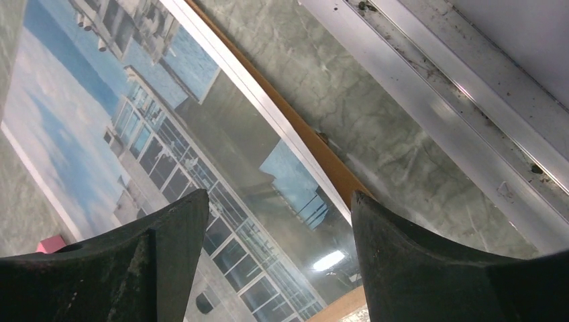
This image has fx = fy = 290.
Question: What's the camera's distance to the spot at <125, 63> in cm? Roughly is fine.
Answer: Depth: 24 cm.

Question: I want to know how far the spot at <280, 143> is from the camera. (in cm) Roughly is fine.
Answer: 19 cm.

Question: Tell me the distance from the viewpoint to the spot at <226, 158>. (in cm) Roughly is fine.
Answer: 21 cm from the camera.

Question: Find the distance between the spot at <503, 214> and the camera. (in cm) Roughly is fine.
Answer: Looks like 14 cm.

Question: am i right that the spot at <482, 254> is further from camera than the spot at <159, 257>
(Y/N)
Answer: N

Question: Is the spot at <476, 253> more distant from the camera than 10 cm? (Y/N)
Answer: N

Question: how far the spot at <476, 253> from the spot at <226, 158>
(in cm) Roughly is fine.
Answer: It comes to 17 cm.

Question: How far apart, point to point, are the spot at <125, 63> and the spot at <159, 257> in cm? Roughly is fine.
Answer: That's roughly 21 cm.

